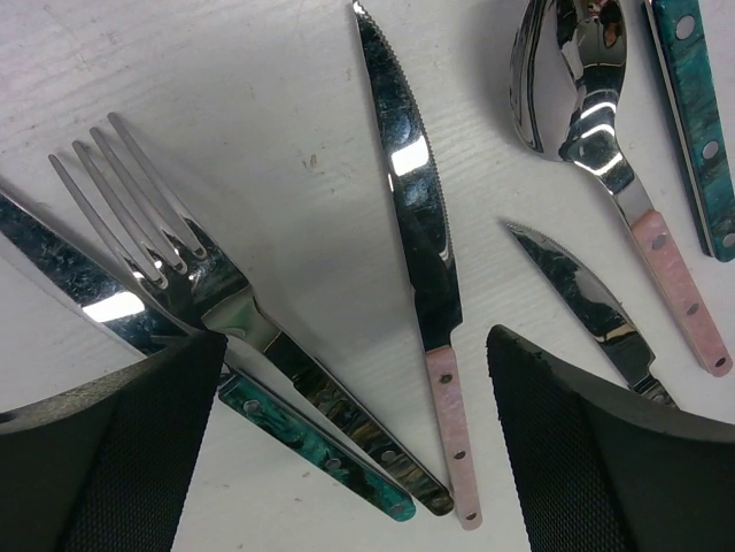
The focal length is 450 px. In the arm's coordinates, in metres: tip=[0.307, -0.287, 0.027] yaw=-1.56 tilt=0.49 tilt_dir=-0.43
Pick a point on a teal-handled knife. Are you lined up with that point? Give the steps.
Teal-handled knife: pixel (316, 446)
Going straight down, the gripper lands at: (341, 327)
Error right in the image ≈ -0.012 m
Error up in the image ≈ -0.051 m
Image right, in the arm's axes = (cos(yaw), sin(yaw)) = (cos(-1.56), sin(-1.56)) = (0.011, -1.000)
Image up, in the arm's axes = (-sin(yaw), cos(yaw)) = (1.000, 0.011)
Move = error right · image right + error up · image up = -0.012 · (0.011, -1.000) + (-0.051) · (1.000, 0.011) = (-0.051, 0.011) m
Goal = tip + move = (0.307, -0.287) + (-0.051, 0.011) = (0.256, -0.276) m
Length of the move = √((-0.051)² + 0.011²) = 0.052 m
Lined up (within 0.02 m)? 0.052 ≥ 0.02, so no
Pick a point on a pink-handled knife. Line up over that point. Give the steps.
Pink-handled knife: pixel (419, 230)
Going straight down, the gripper lands at: (341, 327)
Error right in the image ≈ 0.027 m
Error up in the image ≈ 0.037 m
Image right, in the arm's axes = (cos(yaw), sin(yaw)) = (cos(-1.56), sin(-1.56)) = (0.011, -1.000)
Image up, in the arm's axes = (-sin(yaw), cos(yaw)) = (1.000, 0.011)
Move = error right · image right + error up · image up = 0.027 · (0.011, -1.000) + 0.037 · (1.000, 0.011) = (0.037, -0.027) m
Goal = tip + move = (0.307, -0.287) + (0.037, -0.027) = (0.344, -0.314) m
Length of the move = √(0.037² + (-0.027)²) = 0.046 m
Lined up before the move (within 0.02 m)? 0.046 ≥ 0.02, so no
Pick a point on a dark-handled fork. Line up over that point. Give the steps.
Dark-handled fork: pixel (184, 265)
Going straight down, the gripper lands at: (341, 327)
Error right in the image ≈ -0.050 m
Error up in the image ≈ 0.030 m
Image right, in the arm's axes = (cos(yaw), sin(yaw)) = (cos(-1.56), sin(-1.56)) = (0.011, -1.000)
Image up, in the arm's axes = (-sin(yaw), cos(yaw)) = (1.000, 0.011)
Move = error right · image right + error up · image up = -0.050 · (0.011, -1.000) + 0.030 · (1.000, 0.011) = (0.029, 0.050) m
Goal = tip + move = (0.307, -0.287) + (0.029, 0.050) = (0.336, -0.237) m
Length of the move = √(0.029² + 0.050²) = 0.058 m
Lined up before the move (within 0.02 m)? 0.058 ≥ 0.02, so no
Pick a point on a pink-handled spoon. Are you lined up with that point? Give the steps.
Pink-handled spoon: pixel (585, 105)
Going straight down, the gripper lands at: (341, 327)
Error right in the image ≈ 0.069 m
Error up in the image ≈ 0.077 m
Image right, in the arm's axes = (cos(yaw), sin(yaw)) = (cos(-1.56), sin(-1.56)) = (0.011, -1.000)
Image up, in the arm's axes = (-sin(yaw), cos(yaw)) = (1.000, 0.011)
Move = error right · image right + error up · image up = 0.069 · (0.011, -1.000) + 0.077 · (1.000, 0.011) = (0.078, -0.068) m
Goal = tip + move = (0.307, -0.287) + (0.078, -0.068) = (0.385, -0.355) m
Length of the move = √(0.078² + (-0.068)²) = 0.103 m
Lined up (within 0.02 m)? 0.103 ≥ 0.02, so no
